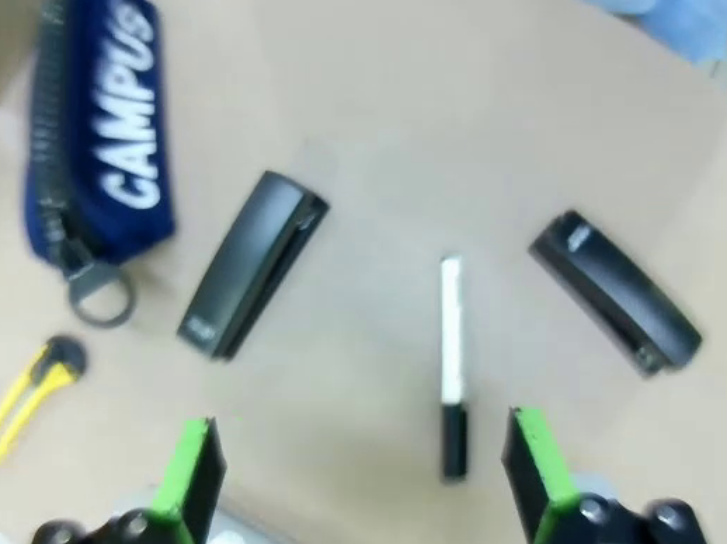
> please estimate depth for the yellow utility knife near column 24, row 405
31.1 centimeters
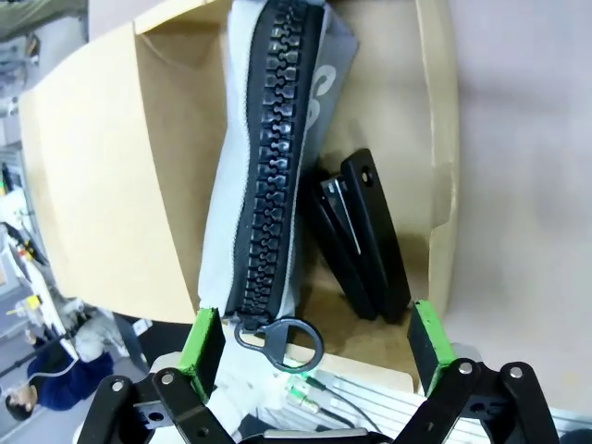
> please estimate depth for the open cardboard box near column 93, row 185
25.3 centimeters
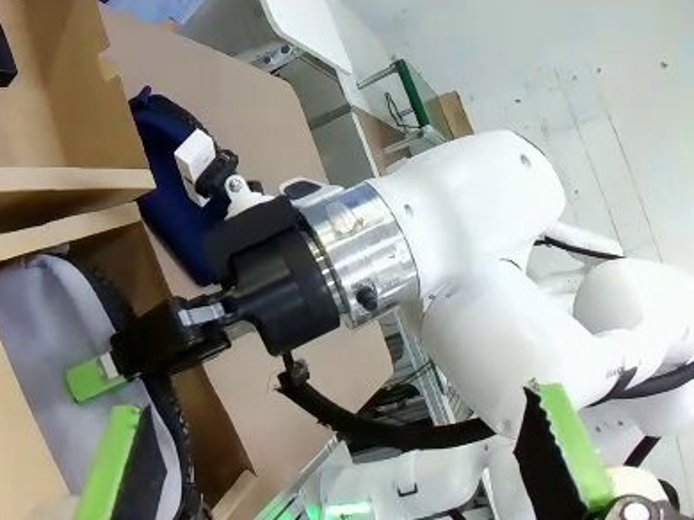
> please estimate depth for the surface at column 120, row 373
37.6 centimeters
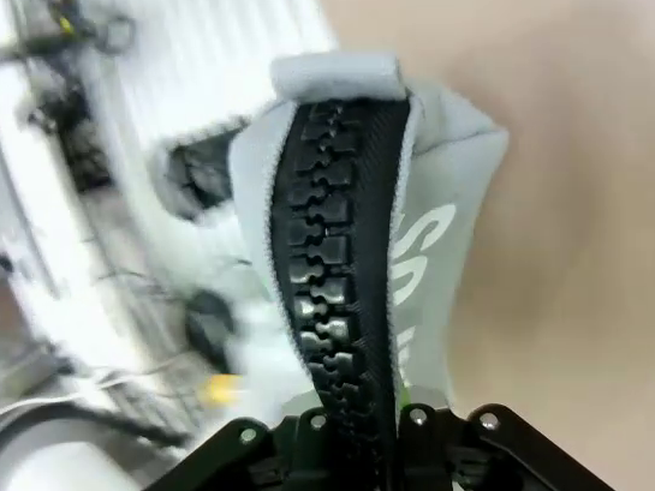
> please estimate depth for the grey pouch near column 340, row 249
8.6 centimeters
